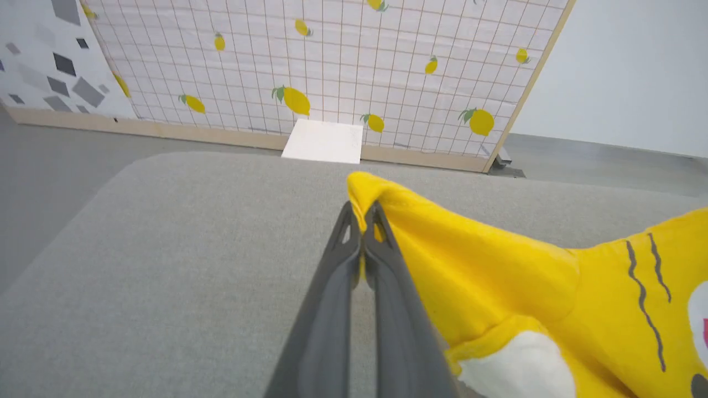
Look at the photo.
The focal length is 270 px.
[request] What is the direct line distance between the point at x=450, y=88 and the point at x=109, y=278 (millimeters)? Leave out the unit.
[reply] 834
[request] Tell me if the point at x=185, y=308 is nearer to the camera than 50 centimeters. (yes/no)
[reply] yes
